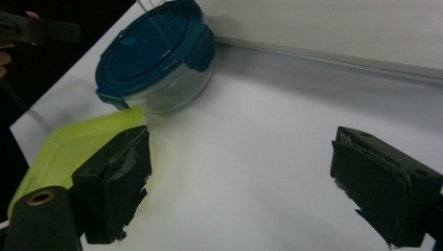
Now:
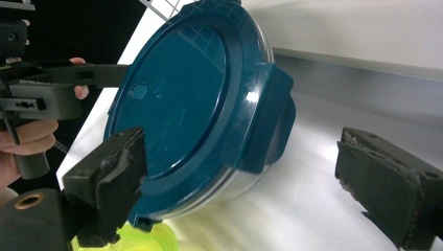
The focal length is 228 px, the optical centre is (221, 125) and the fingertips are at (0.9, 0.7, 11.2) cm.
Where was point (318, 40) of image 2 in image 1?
[235, 33]
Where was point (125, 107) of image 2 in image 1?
[118, 49]
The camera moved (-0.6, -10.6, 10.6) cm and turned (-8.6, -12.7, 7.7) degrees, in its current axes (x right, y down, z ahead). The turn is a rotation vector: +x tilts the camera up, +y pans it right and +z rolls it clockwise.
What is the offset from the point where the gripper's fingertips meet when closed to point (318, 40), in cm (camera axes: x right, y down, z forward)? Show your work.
In image 1: (235, 33)
Lens distortion: small
Without the rotation = (235, 33) rotated by (8.6, 12.7, -7.7) degrees = (274, -19)
Parallax in y = -19 - 40 = -59 px
Pixels from centre = -19 - 125 = -144 px
Depth = (focal length * move down - pixels from centre * move ahead) / parallax = (228 * (-10.6) - (-144) * 10.6) / (-59) = (-2416.8 - (-1526.4)) / (-59) = -890.4 / (-59) = 15.1 cm
Right of the camera = (x - centre x) * depth / focal length = (318 - 221) * 15.1 / 228 = 6.4 cm
Down from the camera = (y - centre y) * depth / focal length = (40 - 125) * 15.1 / 228 = -5.6 cm
Offset = (right, down, depth) - fingertips = (6.4, -5.6, 15.1) - (0.9, 0.7, 11.2) = (5.5, -6.3, 3.9) cm
Is that point where the fingertips would close? no
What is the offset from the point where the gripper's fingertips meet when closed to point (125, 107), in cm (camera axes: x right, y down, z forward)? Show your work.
In image 1: (118, 49)
Lens distortion: small
Without the rotation = (118, 49) rotated by (8.6, 12.7, -7.7) degrees = (159, 28)
Parallax in y = 28 - 107 = -79 px
Pixels from centre = 28 - 125 = -97 px
Depth = (focal length * move down - pixels from centre * move ahead) / parallax = (228 * (-10.6) - (-97) * 10.6) / (-79) = (-2416.8 - (-1028.2)) / (-79) = -1388.6 / (-79) = 17.6 cm
Right of the camera = (x - centre x) * depth / focal length = (125 - 221) * 17.6 / 228 = -7.4 cm
Down from the camera = (y - centre y) * depth / focal length = (107 - 125) * 17.6 / 228 = -1.4 cm
Offset = (right, down, depth) - fingertips = (-7.4, -1.4, 17.6) - (0.9, 0.7, 11.2) = (-8.3, -2.1, 6.4) cm
Is that point where the fingertips would close? no
